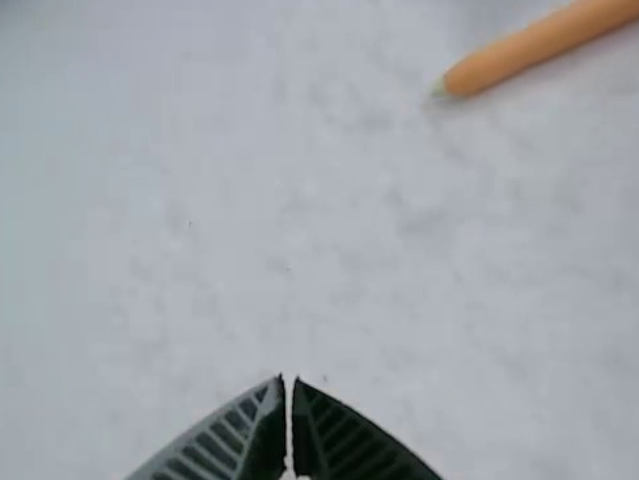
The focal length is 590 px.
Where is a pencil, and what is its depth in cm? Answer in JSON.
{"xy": [553, 26], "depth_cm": 16.8}
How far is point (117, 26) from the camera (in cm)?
32.7
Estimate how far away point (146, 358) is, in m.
0.222
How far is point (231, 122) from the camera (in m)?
0.248
